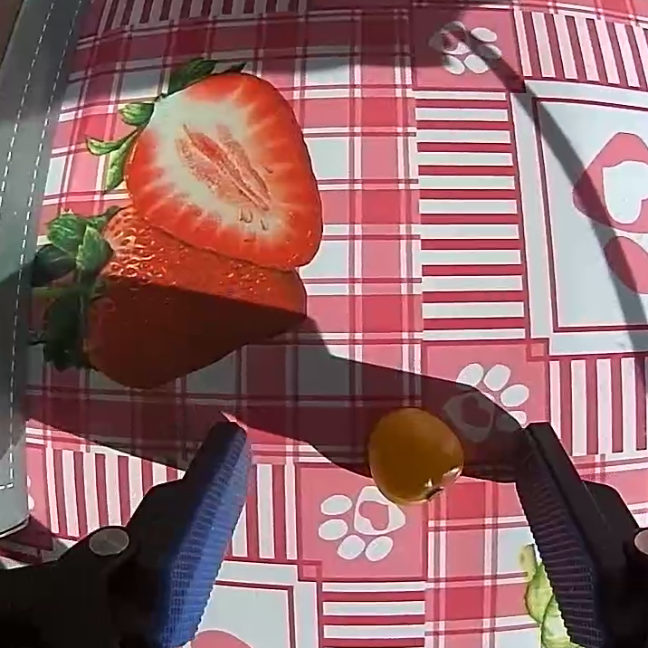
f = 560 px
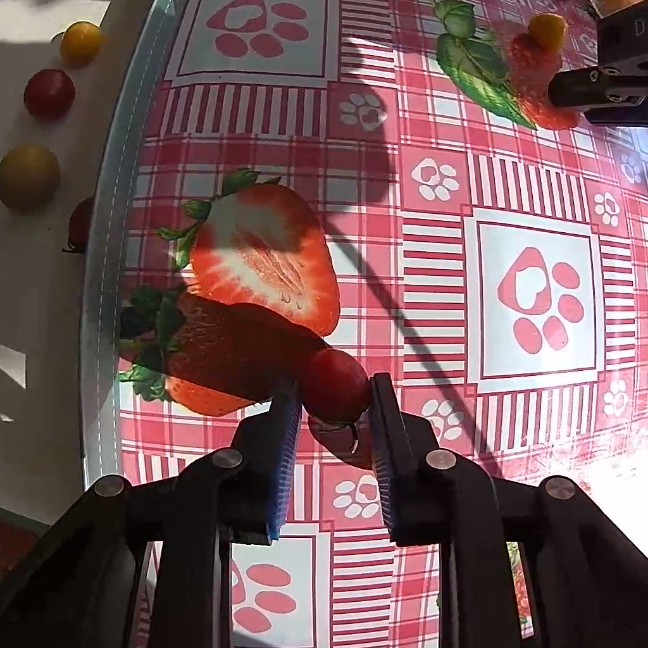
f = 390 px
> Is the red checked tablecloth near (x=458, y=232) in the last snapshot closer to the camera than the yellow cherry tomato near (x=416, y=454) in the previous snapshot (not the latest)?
Nope.
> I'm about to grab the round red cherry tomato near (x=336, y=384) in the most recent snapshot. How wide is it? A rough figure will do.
About 22 mm.
